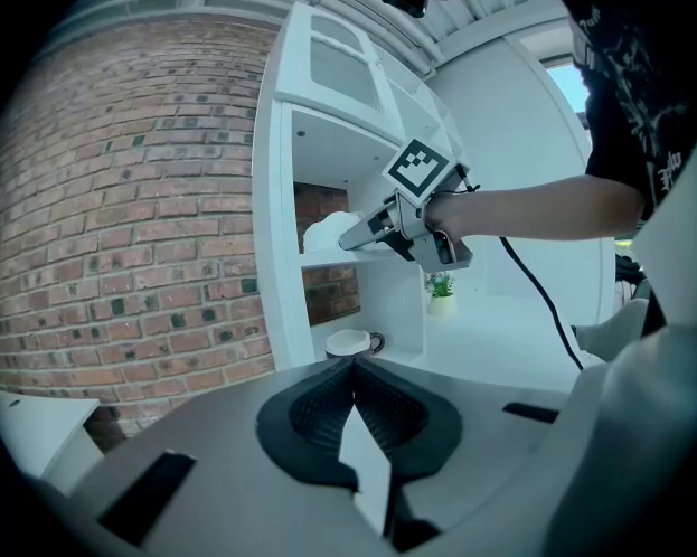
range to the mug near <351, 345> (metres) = 0.321
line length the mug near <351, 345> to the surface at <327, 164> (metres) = 0.408
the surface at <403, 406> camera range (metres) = 0.062
